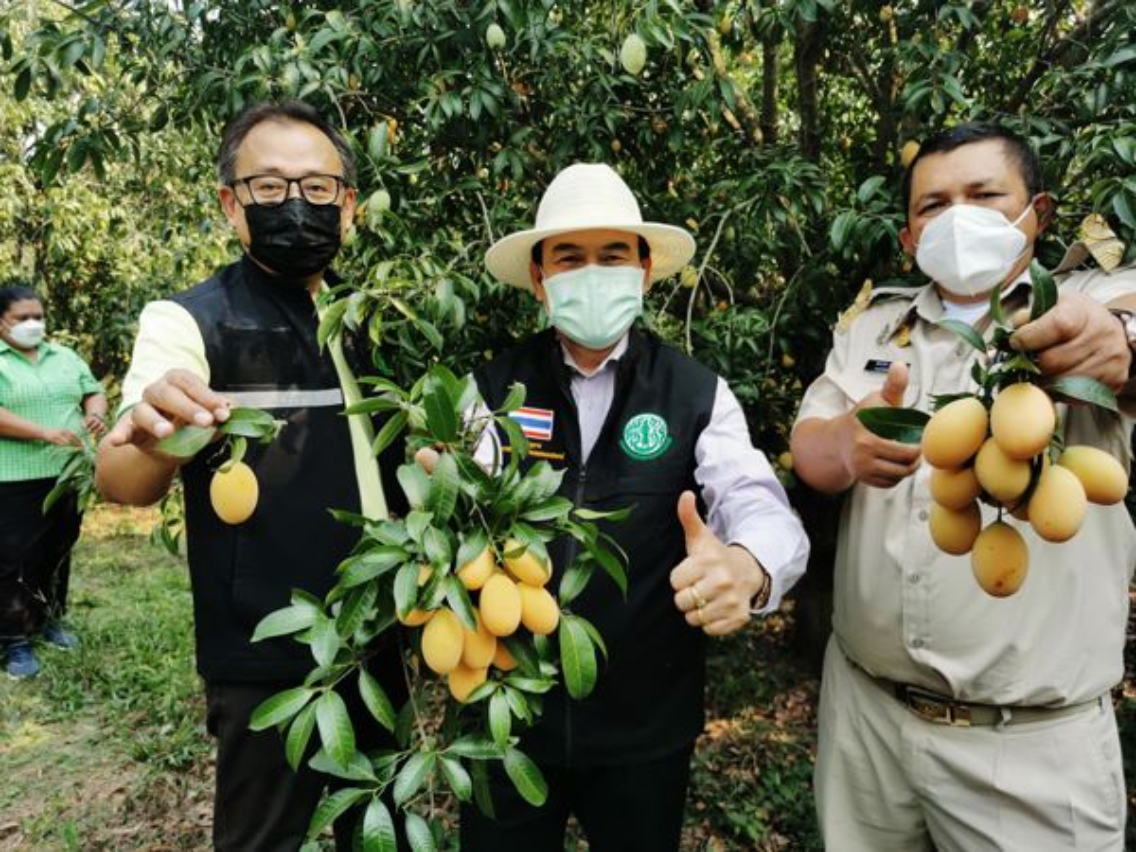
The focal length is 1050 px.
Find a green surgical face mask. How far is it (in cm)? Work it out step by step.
Location: (595, 303)
Endpoints: (548, 311), (642, 292)
Size in pixels = √((642 - 548)² + (311 - 292)²) = 96 px
Actual size ≈ 13.6 cm
Distance = focal length · actual size / size in pixels = 1050 · 13.6 / 96 = 148.8 cm
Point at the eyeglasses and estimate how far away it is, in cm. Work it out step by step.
Location: (283, 188)
Endpoints: (230, 186), (345, 188)
Size in pixels = √((345 - 230)² + (188 - 186)²) = 115 px
Actual size ≈ 16.1 cm
Distance = focal length · actual size / size in pixels = 1050 · 16.1 / 115 = 147.0 cm
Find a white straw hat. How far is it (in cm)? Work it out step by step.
Location: (584, 214)
Endpoints: (485, 252), (684, 230)
Size in pixels = √((684 - 485)² + (252 - 230)²) = 200 px
Actual size ≈ 28.9 cm
Distance = focal length · actual size / size in pixels = 1050 · 28.9 / 200 = 151.7 cm
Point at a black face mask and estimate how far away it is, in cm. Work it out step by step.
Location: (294, 237)
Endpoints: (248, 233), (339, 239)
Size in pixels = √((339 - 248)² + (239 - 233)²) = 91 px
Actual size ≈ 12.8 cm
Distance = focal length · actual size / size in pixels = 1050 · 12.8 / 91 = 147.7 cm
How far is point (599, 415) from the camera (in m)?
1.511
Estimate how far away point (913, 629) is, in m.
1.372
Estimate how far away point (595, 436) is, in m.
1.500
